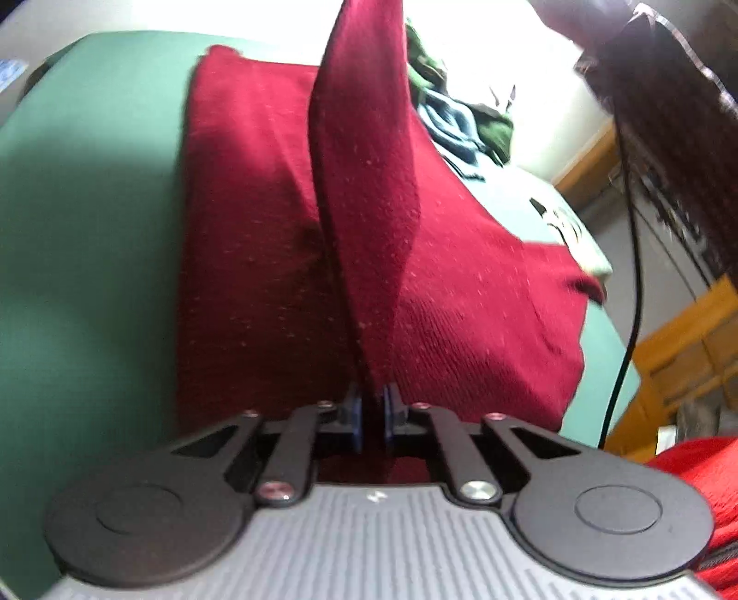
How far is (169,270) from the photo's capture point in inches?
6.97

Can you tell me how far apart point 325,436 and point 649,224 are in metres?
2.613

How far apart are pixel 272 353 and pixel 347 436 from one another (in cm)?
8.3

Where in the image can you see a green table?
(83, 222)

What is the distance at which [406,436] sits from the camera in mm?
97

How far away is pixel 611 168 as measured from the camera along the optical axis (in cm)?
126.5

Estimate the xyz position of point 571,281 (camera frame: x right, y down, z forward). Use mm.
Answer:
(251, -34, 405)

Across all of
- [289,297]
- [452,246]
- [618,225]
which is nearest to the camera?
[289,297]

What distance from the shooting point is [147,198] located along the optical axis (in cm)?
19.5

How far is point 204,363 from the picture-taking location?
147 millimetres

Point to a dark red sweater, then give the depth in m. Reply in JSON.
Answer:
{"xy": [258, 259], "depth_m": 0.189}

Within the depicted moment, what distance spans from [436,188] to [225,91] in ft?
0.864

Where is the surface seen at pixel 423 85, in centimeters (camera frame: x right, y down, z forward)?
(6.9, -35.4, 46.6)

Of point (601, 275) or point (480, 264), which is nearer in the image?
point (480, 264)

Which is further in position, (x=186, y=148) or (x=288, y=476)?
(x=186, y=148)

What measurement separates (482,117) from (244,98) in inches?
17.08

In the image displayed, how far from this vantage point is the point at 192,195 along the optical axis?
197 millimetres

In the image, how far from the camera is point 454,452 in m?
0.075

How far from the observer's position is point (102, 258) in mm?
156
